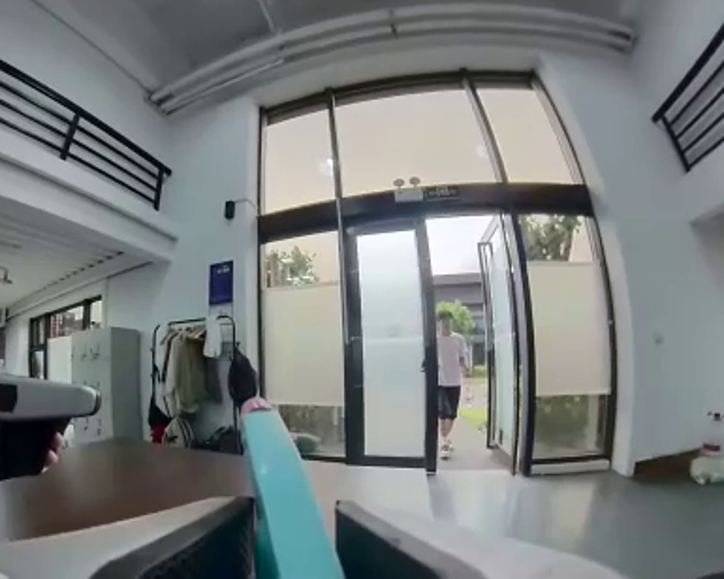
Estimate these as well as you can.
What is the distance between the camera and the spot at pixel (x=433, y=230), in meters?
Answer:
2.88 meters
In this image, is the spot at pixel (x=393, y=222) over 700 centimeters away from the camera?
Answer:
no
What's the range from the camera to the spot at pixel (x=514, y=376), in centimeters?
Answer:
239 centimeters
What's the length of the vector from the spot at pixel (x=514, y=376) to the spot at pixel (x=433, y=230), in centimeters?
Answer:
153 centimeters
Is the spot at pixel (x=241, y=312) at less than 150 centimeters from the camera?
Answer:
no
